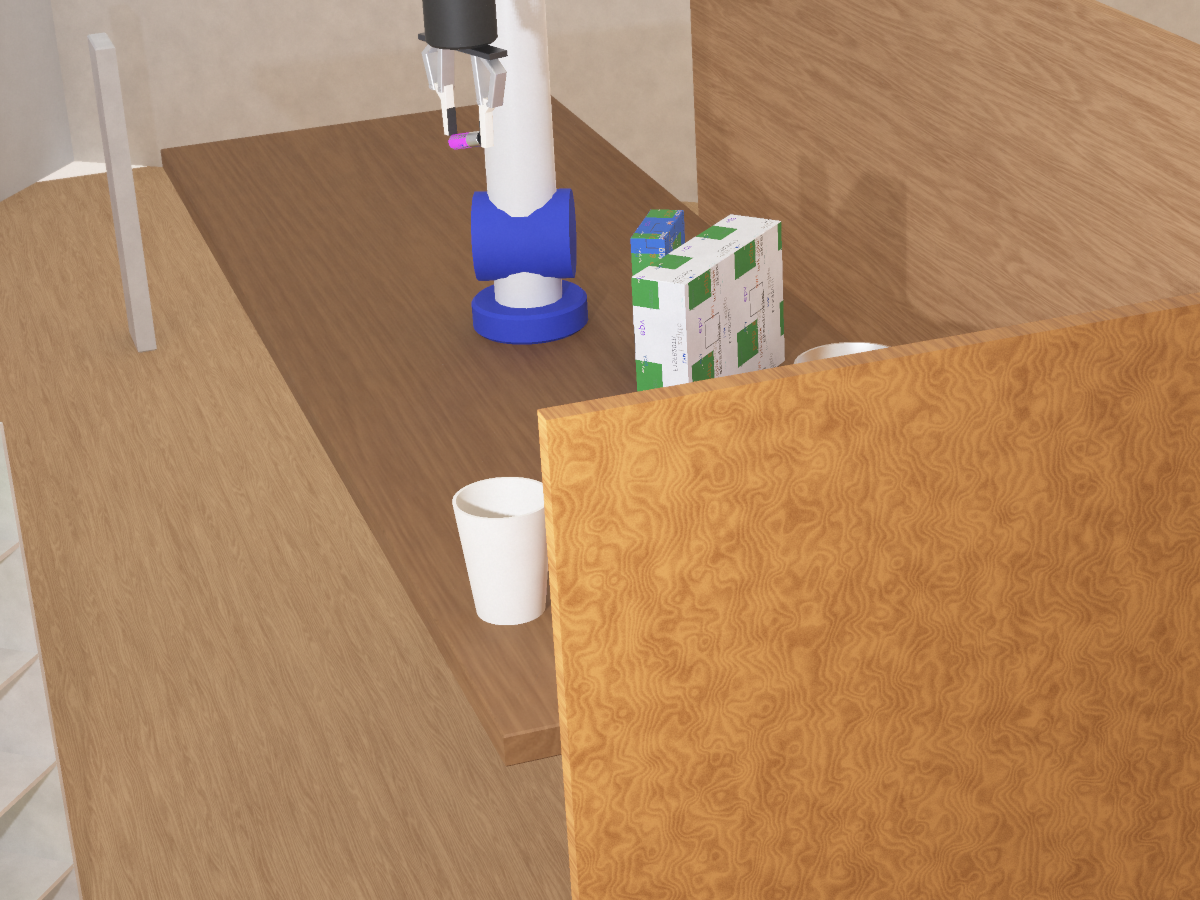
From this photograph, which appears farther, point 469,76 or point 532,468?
point 469,76

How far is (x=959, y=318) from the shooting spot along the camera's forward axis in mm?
2986

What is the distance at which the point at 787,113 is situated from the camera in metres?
3.421

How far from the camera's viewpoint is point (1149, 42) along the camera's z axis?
2.433 m

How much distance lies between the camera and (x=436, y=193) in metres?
3.280

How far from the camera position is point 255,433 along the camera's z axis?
4.863 meters

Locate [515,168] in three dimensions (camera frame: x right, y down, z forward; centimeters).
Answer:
(-9.4, -31.2, 269.5)

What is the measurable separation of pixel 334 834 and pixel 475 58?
1595mm

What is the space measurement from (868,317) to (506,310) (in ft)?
2.277

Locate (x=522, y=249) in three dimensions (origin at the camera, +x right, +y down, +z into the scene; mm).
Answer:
(-87, -224, 2715)

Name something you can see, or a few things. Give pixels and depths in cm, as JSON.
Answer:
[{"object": "battery", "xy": [465, 140], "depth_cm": 226.6}]

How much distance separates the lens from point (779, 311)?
2627 millimetres

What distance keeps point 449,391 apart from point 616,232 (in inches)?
21.13

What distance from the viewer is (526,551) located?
6.884 ft

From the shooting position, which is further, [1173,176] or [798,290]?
[798,290]

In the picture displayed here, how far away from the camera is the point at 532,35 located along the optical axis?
8.694 ft

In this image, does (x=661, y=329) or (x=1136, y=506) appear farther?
(x=661, y=329)

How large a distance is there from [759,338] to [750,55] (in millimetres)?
1031
